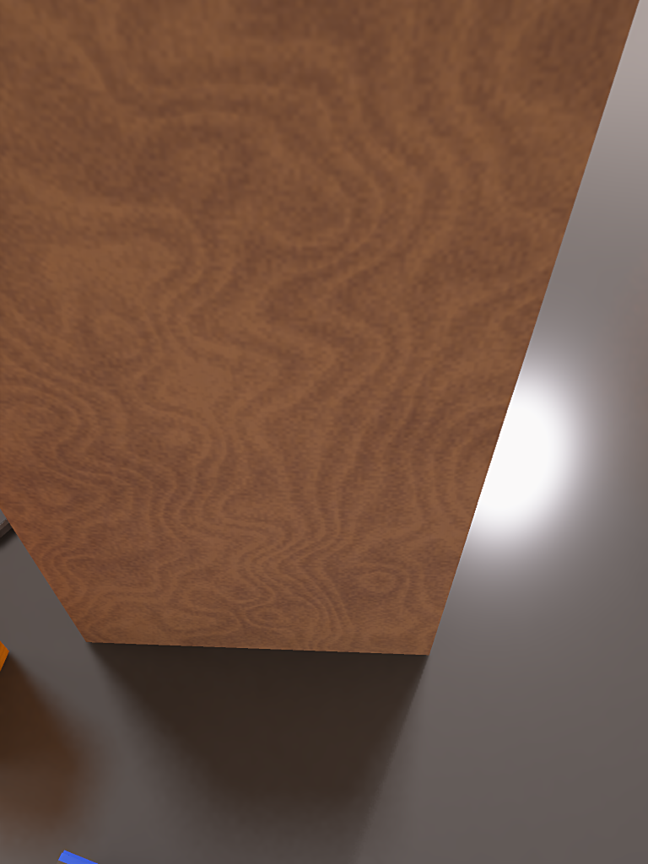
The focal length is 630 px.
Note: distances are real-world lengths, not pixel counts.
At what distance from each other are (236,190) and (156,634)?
239mm

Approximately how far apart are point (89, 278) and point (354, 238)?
66mm

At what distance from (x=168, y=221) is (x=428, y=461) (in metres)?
0.108

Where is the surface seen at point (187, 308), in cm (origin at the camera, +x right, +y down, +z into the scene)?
(-3.5, -3.2, 16.2)

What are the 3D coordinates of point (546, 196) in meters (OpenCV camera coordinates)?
(0.048, -0.051, 0.137)

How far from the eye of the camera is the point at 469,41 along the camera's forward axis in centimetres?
11.5

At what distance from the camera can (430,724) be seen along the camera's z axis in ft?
0.966

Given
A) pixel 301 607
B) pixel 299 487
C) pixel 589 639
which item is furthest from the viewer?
pixel 589 639

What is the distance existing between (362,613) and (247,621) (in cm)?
5.4

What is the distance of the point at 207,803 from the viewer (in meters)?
0.272

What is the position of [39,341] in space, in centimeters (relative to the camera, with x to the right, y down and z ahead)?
(-7.8, -2.5, 17.2)

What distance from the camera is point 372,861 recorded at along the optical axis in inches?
10.18

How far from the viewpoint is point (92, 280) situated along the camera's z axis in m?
0.157

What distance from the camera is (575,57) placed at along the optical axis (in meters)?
0.117

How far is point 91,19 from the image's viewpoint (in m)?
0.115

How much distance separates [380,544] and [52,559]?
13.5 centimetres

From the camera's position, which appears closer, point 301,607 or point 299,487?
point 299,487

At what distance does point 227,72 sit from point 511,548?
301 mm

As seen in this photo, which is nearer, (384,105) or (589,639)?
(384,105)

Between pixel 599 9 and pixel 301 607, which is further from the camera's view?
pixel 301 607

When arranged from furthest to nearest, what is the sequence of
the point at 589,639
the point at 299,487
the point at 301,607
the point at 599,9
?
the point at 589,639, the point at 301,607, the point at 299,487, the point at 599,9

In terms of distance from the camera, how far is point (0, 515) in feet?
1.184

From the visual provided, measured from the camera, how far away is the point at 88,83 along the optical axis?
123 millimetres
